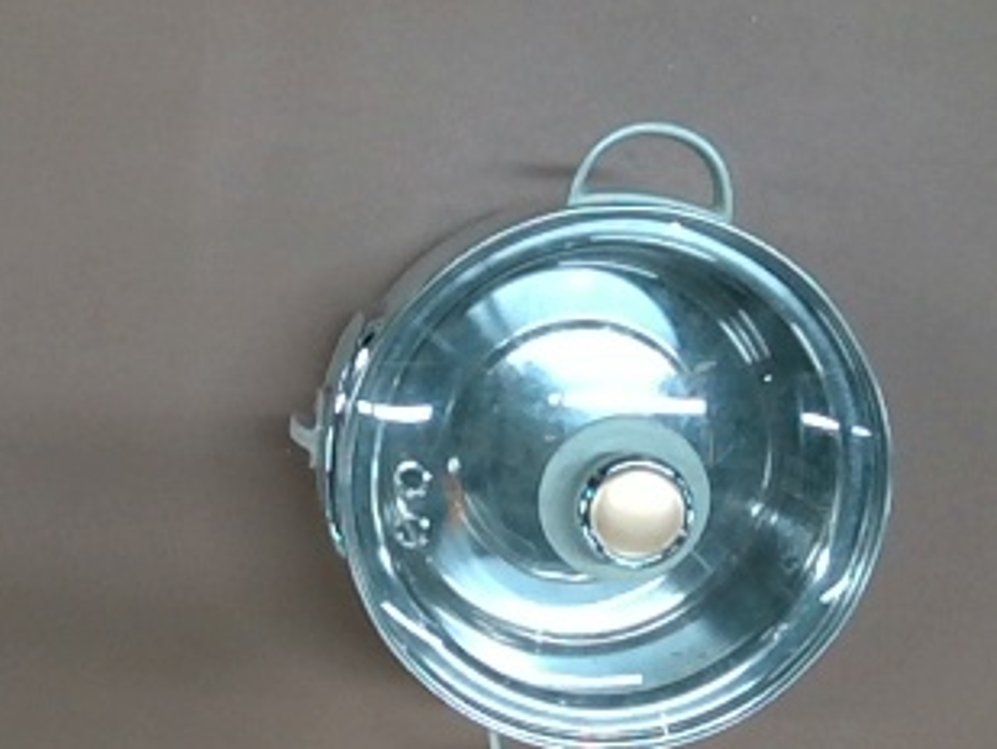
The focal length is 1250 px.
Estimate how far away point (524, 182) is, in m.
0.648
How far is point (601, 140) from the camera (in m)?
0.643
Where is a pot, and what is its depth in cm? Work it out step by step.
Position in the image: (598, 437)
Endpoints: (375, 627), (841, 319)
Span in pixels = sqrt((841 - 375)^2 + (627 - 319)^2) = 559 px
Actual span ≈ 24.0 cm
Distance from the camera = focal length * actual span / span in pixels = 1250 * 24.0 / 559 = 53.7 cm
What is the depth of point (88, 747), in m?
0.686
